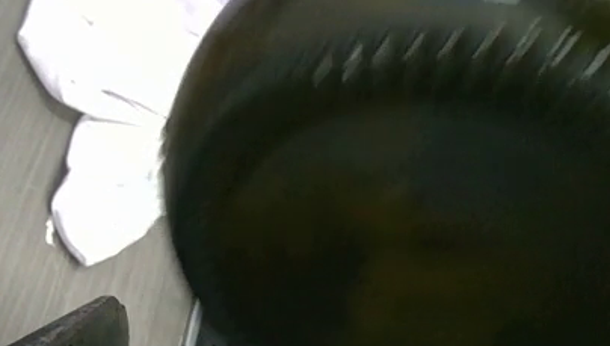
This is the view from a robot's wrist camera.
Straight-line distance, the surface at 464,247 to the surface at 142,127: 58.7 cm.
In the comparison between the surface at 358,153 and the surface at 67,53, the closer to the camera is the surface at 358,153.
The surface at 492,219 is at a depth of 7.0 cm.
